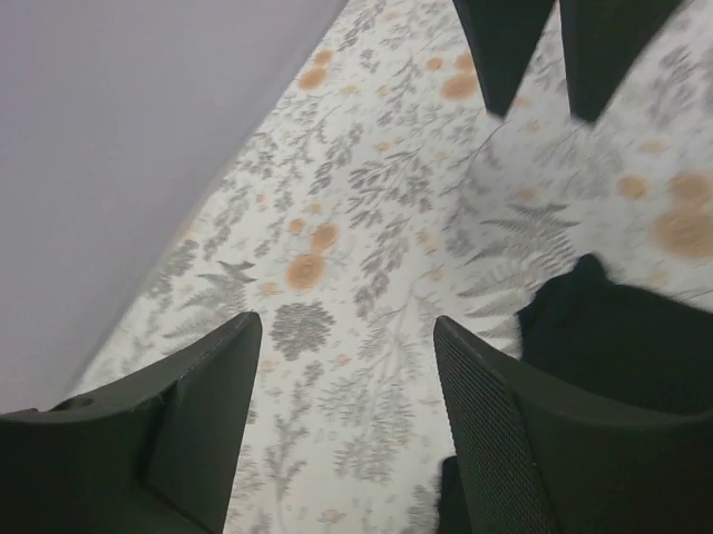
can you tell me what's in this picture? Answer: dark gripper fingers are over a pale surface printed with grey leaves and orange dots, with a dark, soft-looking item on the right and a plain grey area on the left.
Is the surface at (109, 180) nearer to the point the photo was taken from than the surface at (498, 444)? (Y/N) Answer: N
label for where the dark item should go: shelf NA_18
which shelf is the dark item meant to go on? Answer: shelf NA_18
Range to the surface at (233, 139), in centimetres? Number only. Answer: 57
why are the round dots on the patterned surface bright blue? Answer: they're not blue, they're orange
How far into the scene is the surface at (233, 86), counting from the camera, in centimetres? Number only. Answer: 55
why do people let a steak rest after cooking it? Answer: so it keeps its juices
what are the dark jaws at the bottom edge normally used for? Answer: gripping and picking things up
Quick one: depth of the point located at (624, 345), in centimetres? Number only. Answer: 29
